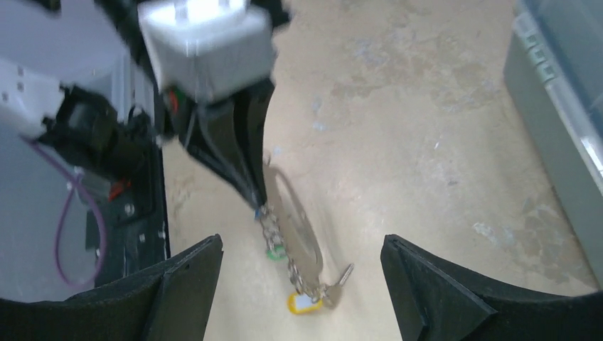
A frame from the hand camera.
Do you know how far the fingertips are from the keys at <303, 303>? Answer: 22.1 centimeters
